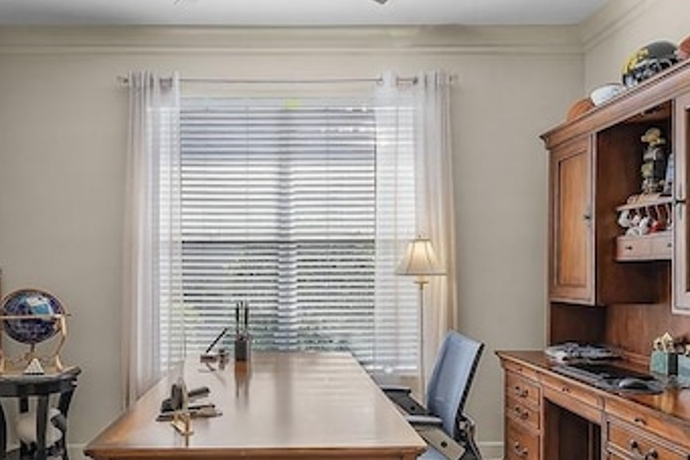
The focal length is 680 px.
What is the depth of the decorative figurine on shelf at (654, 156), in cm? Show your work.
Edges: (654, 126), (654, 194)
Actual size ≈ 32.6 cm
Size in the image = 194 - 126 = 68 px
Distance = focal length * actual size / size in the image = 680 * 32.6 / 68 = 326.0 cm
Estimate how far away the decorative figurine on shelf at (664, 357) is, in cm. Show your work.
Edges: (668, 331), (663, 377)
Actual size ≈ 21.5 cm
Size in the image = sqrt((668 - 663)^2 + (377 - 331)^2) = 46 px
Distance = focal length * actual size / size in the image = 680 * 21.5 / 46 = 317.8 cm
